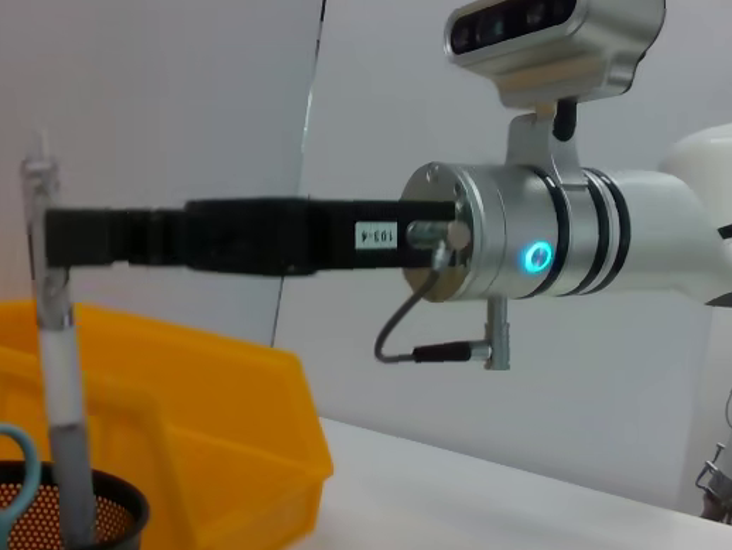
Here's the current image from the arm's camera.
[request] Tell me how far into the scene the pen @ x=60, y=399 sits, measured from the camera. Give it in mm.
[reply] 294 millimetres
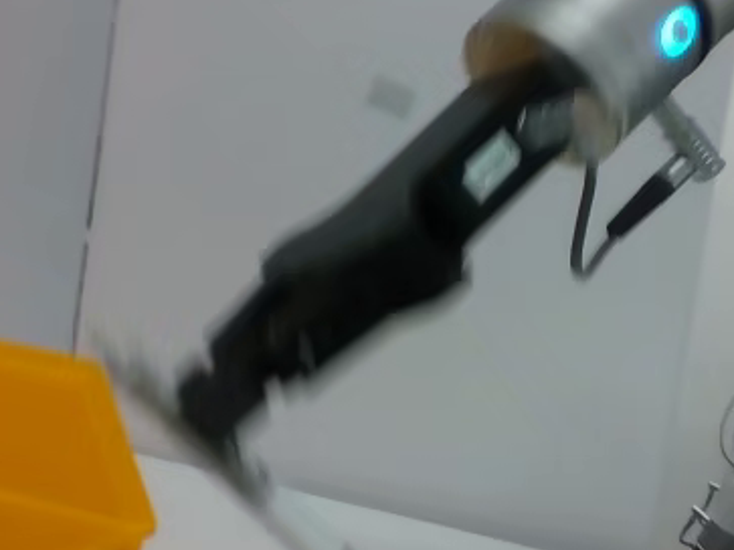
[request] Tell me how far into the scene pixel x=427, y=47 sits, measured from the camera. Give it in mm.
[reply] 783 millimetres
